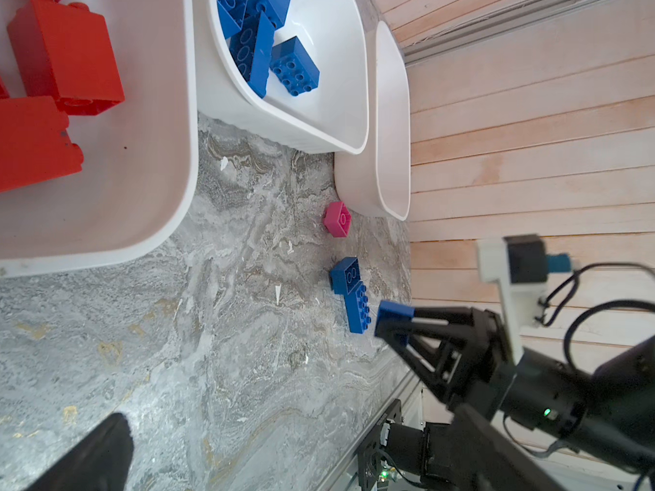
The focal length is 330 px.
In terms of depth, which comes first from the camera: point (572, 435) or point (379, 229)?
point (572, 435)
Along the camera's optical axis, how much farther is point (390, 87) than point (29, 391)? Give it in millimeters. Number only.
417
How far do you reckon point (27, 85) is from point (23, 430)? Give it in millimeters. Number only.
156
